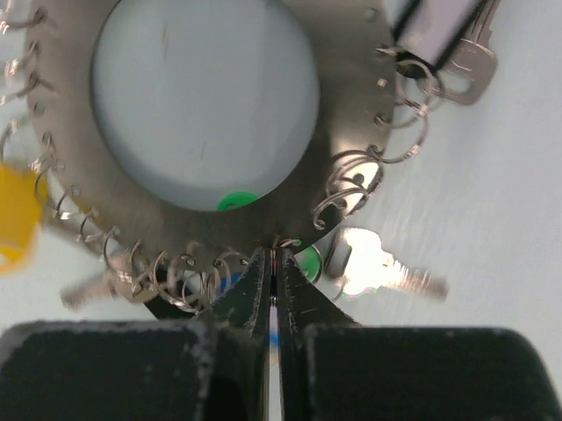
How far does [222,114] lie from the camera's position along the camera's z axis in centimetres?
14.2

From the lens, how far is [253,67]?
13.6 centimetres

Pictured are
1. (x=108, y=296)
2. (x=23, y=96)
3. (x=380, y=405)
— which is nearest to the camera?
(x=380, y=405)

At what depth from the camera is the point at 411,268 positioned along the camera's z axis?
0.152 metres

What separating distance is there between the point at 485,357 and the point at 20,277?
0.198 m

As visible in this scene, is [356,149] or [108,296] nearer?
[356,149]

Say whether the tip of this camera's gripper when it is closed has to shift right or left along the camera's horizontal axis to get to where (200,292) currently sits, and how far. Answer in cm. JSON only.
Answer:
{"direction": "left", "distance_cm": 3.1}

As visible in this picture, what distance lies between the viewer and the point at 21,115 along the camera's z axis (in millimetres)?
150

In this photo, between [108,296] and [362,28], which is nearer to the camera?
[362,28]

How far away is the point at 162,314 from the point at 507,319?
14.5 centimetres

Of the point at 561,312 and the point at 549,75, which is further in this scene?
the point at 561,312

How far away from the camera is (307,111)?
138 millimetres

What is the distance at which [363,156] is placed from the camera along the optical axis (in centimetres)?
13.8

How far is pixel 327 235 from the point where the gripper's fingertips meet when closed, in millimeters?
23

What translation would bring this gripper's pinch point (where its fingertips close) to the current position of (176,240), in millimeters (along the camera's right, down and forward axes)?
(-40, -5, 4)

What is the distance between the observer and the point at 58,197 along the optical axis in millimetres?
159

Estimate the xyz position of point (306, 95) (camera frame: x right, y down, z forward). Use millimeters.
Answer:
(9, -42, 137)

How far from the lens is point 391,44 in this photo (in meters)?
0.128

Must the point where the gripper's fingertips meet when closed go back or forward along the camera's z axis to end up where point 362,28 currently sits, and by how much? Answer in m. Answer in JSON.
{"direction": "back", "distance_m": 0.022}

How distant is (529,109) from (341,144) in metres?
0.066

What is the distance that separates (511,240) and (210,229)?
0.117 metres

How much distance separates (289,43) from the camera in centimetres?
13.2

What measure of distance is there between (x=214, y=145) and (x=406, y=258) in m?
0.088

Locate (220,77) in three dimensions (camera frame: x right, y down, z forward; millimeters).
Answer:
(-22, -49, 138)

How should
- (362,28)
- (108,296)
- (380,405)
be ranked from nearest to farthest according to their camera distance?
1. (380,405)
2. (362,28)
3. (108,296)

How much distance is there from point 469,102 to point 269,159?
7.4 centimetres

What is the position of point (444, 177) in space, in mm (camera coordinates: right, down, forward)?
(61, -12, 141)
